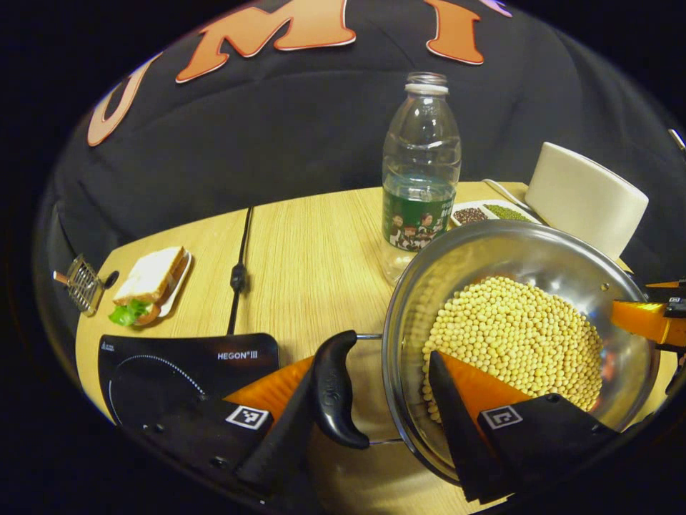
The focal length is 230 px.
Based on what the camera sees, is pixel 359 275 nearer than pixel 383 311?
No

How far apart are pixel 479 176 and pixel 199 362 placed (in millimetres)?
634

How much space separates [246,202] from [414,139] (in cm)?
38.9

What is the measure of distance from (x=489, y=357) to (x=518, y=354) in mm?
29

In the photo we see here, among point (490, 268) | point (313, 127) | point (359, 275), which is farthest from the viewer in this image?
point (313, 127)

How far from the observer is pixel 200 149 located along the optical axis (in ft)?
1.044

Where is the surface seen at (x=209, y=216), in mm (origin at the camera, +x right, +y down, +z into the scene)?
(-298, -101, 431)

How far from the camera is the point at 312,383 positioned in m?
0.099

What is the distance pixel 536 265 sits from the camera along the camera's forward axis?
0.164 metres

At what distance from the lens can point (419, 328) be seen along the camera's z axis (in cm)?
15.8

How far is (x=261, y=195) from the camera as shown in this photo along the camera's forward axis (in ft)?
1.373

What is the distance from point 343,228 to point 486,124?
1.355 feet

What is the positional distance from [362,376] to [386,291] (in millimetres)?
100

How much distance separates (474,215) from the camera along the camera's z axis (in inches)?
11.60

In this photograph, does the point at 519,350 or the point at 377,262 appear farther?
the point at 377,262

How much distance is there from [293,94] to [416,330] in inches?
16.31

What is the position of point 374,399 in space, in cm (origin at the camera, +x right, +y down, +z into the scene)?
(2.0, 12.4, 14.1)

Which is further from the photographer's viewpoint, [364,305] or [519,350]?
[364,305]

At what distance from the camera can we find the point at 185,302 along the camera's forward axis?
23.7 centimetres

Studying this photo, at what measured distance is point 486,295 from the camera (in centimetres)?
17.6

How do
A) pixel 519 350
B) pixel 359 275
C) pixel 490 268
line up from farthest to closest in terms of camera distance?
pixel 359 275
pixel 490 268
pixel 519 350

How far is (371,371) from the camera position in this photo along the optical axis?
0.527ft

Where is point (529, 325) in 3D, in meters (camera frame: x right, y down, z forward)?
(0.165, 0.071, 0.143)
